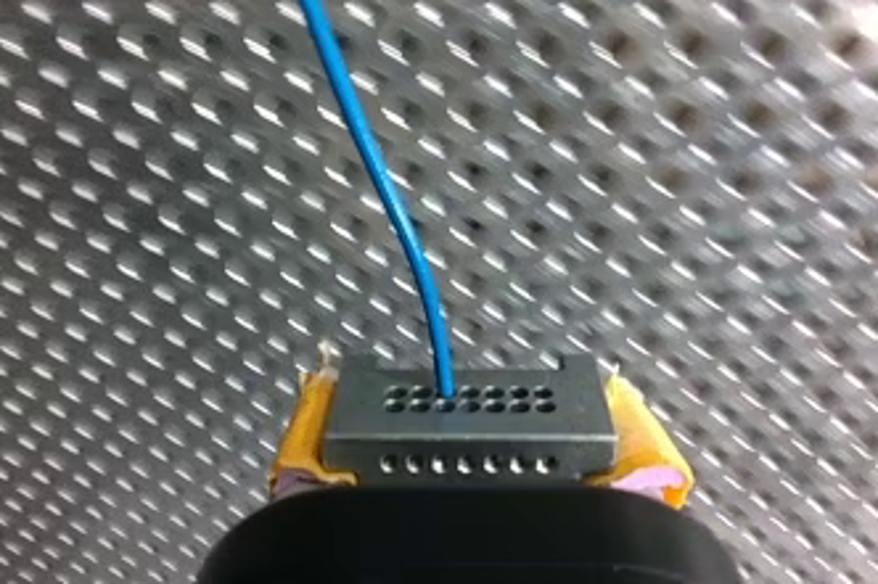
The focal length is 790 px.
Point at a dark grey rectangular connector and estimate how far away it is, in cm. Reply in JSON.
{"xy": [522, 432], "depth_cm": 11.0}
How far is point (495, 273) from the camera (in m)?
0.265
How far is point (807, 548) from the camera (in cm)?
31.0
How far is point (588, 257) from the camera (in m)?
0.257
